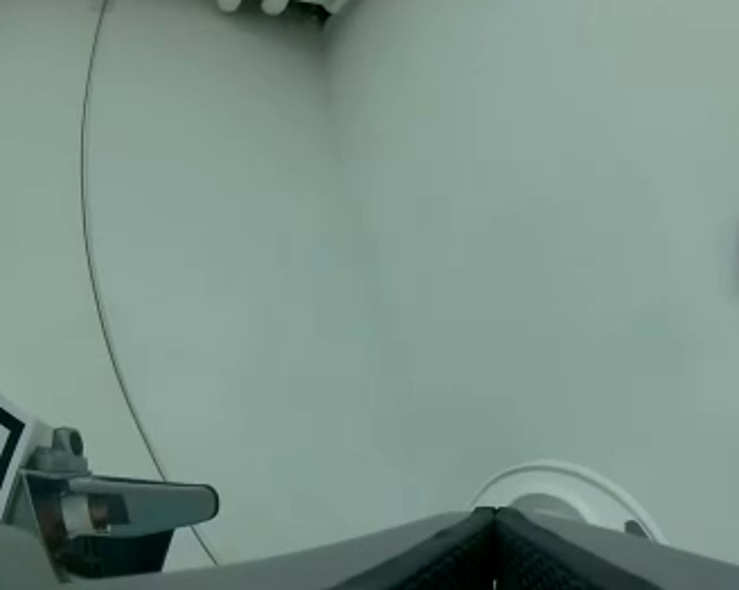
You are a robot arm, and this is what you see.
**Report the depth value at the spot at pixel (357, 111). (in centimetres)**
128.6 cm

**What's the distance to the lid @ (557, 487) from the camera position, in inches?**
13.6 in

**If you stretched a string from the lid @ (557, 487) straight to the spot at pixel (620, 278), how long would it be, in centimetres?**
42.4 cm

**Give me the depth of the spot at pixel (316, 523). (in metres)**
0.826 m

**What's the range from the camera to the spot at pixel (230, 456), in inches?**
31.5 in

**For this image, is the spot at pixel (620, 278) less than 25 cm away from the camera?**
nope

